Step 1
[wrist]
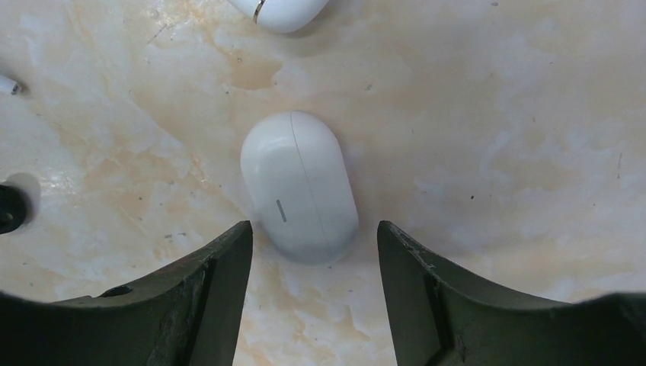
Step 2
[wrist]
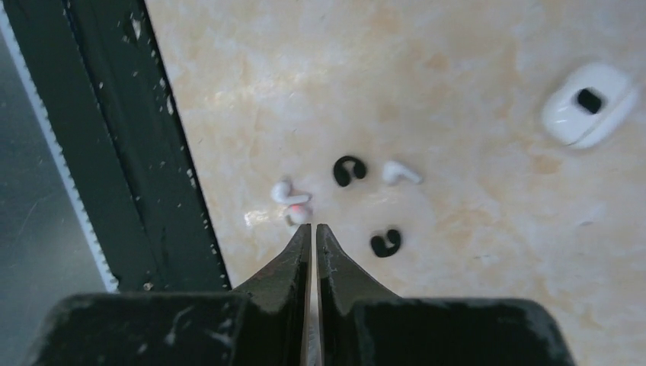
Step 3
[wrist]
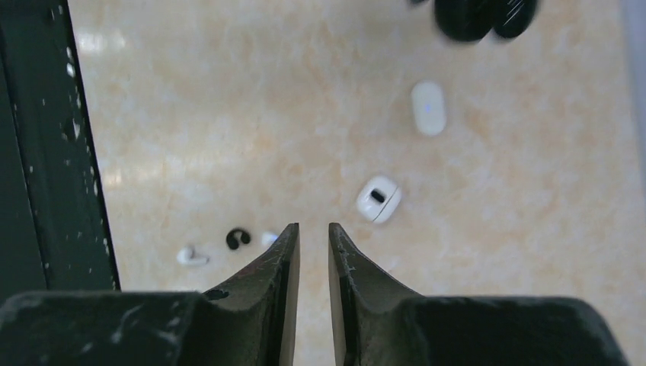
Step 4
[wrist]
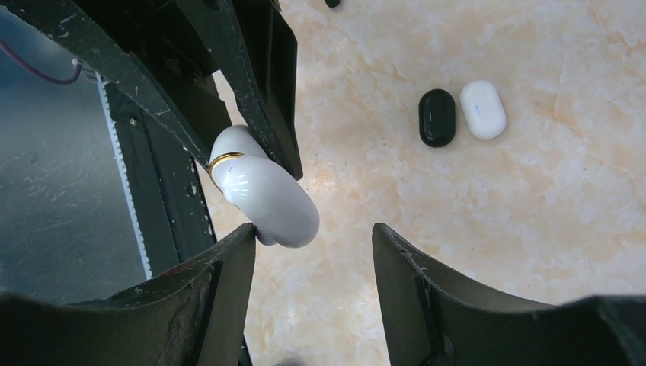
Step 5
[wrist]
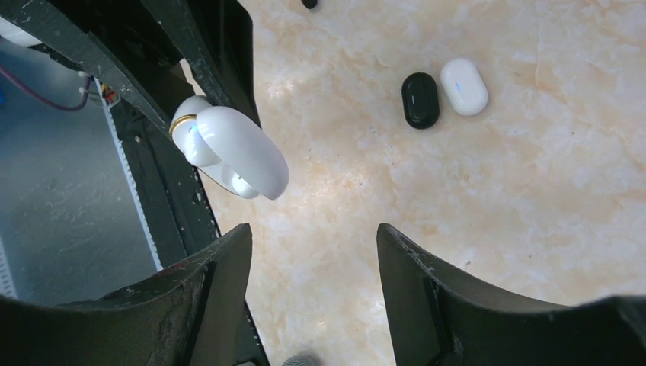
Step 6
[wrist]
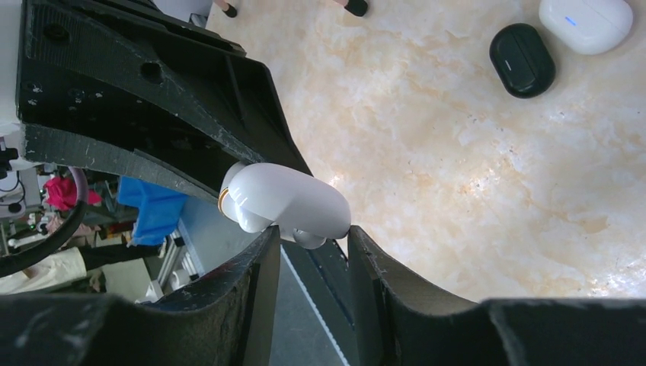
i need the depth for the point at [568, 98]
0.280 m
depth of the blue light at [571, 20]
0.253 m
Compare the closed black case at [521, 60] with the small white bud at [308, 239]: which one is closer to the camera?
the small white bud
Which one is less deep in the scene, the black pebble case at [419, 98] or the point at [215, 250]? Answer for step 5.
the point at [215, 250]
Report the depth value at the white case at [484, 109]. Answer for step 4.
0.359 m
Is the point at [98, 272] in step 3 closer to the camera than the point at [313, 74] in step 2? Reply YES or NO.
NO
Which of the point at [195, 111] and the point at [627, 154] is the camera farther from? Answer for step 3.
the point at [627, 154]
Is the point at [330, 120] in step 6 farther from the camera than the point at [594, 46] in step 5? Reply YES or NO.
YES
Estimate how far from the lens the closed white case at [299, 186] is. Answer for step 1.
0.130 m
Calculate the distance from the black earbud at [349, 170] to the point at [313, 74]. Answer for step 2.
0.079 m
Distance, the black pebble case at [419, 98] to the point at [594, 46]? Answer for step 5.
0.187 m
